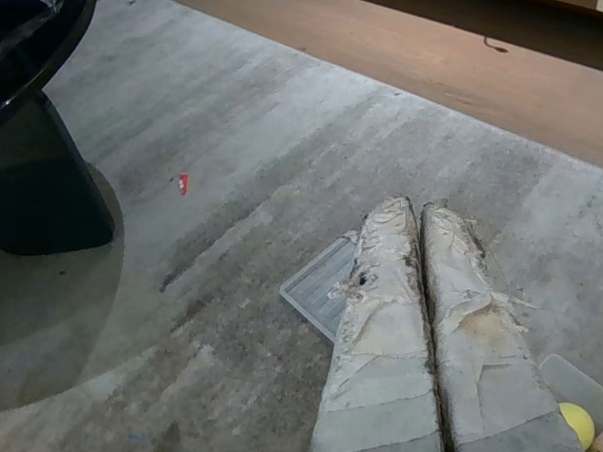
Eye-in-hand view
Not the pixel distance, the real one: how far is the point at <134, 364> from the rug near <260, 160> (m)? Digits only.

0.502

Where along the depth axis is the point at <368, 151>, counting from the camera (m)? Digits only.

1.098

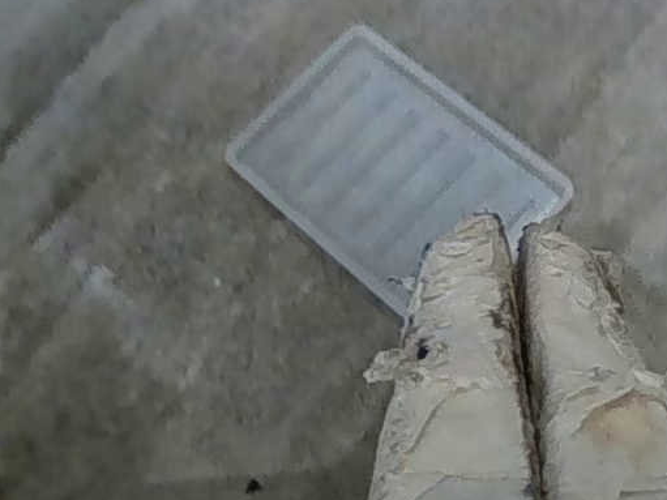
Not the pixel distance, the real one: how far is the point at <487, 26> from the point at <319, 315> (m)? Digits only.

0.311

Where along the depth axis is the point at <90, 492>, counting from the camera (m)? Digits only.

0.708

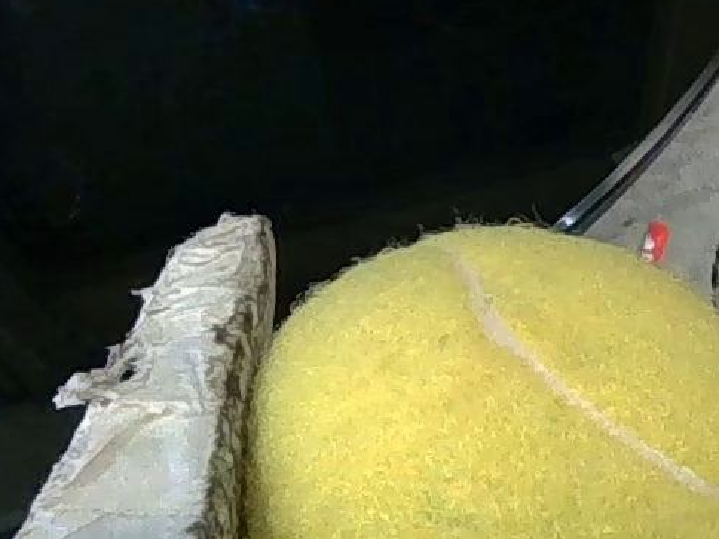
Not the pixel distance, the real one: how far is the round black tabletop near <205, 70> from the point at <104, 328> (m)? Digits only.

0.120

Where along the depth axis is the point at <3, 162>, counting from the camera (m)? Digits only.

0.387

